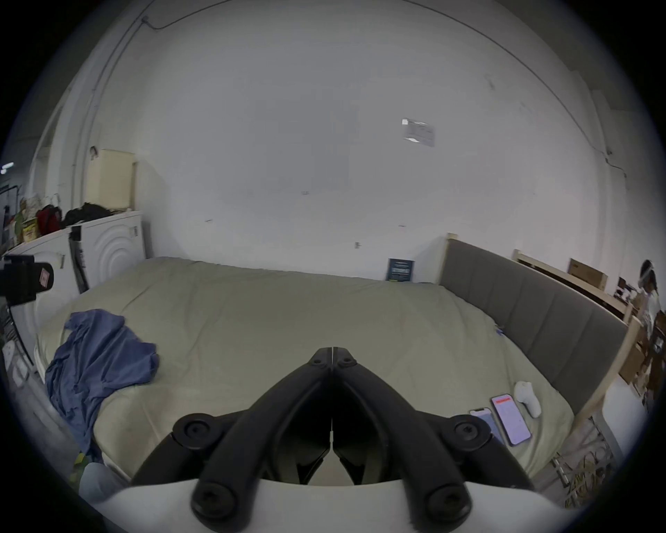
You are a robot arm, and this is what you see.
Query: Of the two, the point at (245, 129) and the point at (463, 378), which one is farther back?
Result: The point at (245, 129).
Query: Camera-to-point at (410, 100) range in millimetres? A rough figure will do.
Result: Approx. 924 mm.
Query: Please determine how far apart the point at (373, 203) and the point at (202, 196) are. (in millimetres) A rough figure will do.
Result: Approx. 1120 mm.
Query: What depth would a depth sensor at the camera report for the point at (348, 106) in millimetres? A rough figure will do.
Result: Approx. 945 mm.
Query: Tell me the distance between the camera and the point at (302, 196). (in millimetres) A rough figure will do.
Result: Approx. 1108 mm.
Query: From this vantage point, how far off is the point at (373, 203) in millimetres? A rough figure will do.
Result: Approx. 1134 mm.
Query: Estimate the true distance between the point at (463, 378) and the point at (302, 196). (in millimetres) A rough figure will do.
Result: Approx. 1147 mm.
